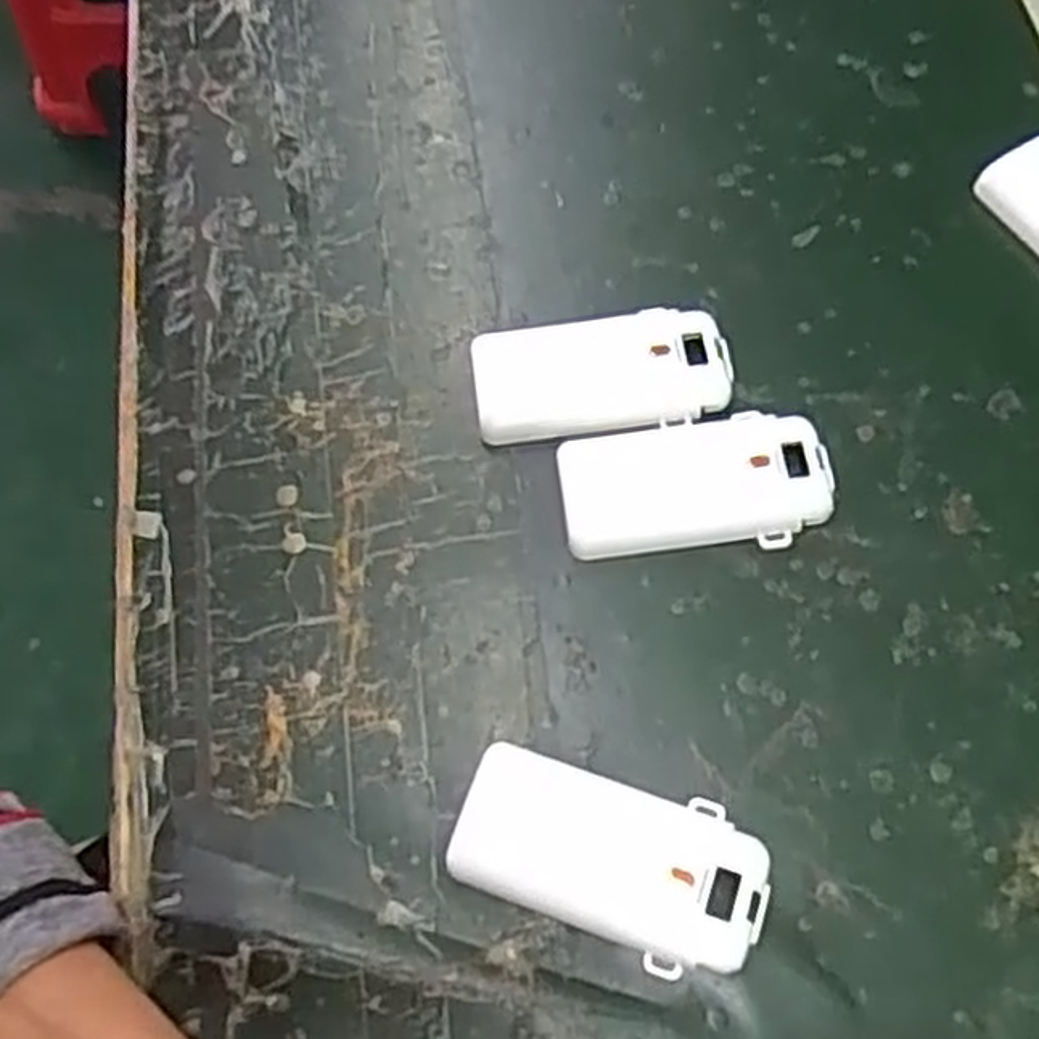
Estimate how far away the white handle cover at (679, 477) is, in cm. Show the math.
Edge pixels: (561, 492), (834, 475)
True size: about 9.6 cm
Apparent size = sqrt((834 - 561)^2 + (492 - 475)^2) = 274 px
Focal length: about 1080 px
Depth = focal length * true size / apparent size = 1080 * 9.6 / 274 = 37.8 cm
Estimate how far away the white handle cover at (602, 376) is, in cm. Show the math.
Edge pixels: (474, 395), (729, 355)
True size: about 9.3 cm
Apparent size = sqrt((729 - 474)^2 + (395 - 355)^2) = 258 px
Depth = focal length * true size / apparent size = 1080 * 9.3 / 258 = 38.9 cm
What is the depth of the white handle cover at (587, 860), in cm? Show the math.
Edge pixels: (464, 800), (765, 919)
True size: about 9.9 cm
Apparent size = sqrt((765 - 464)^2 + (919 - 800)^2) = 324 px
Depth = focal length * true size / apparent size = 1080 * 9.9 / 324 = 33.0 cm
